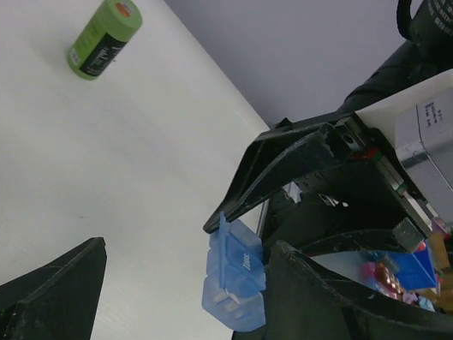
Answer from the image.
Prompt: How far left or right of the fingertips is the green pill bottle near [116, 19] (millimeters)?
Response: 80 to the left

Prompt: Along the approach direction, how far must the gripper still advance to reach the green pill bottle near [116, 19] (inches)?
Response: 12.7

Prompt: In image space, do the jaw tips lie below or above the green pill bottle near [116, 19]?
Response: below

